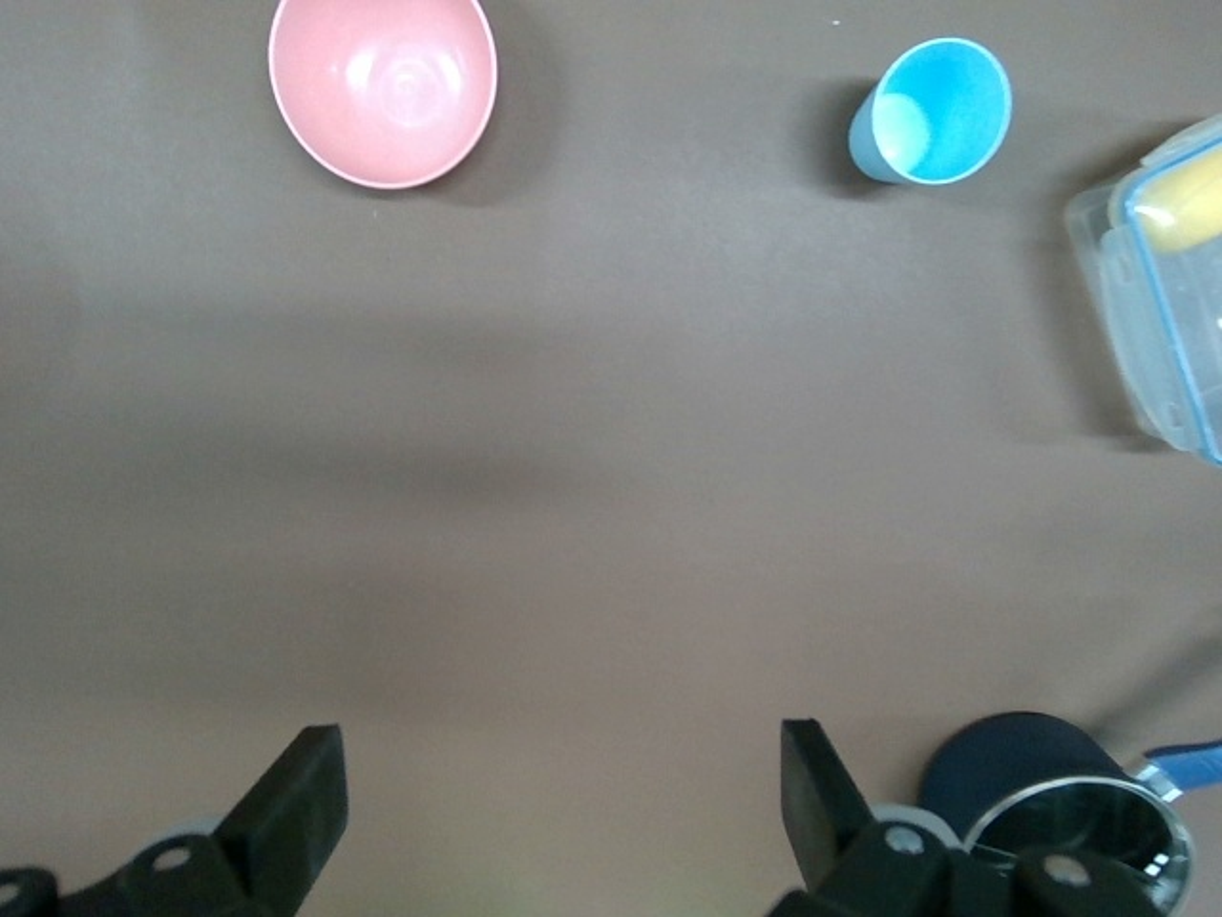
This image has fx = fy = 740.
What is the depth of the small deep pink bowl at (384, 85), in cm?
44.7
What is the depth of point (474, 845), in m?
0.636
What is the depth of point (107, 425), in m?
0.546
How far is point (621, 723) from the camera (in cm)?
60.5
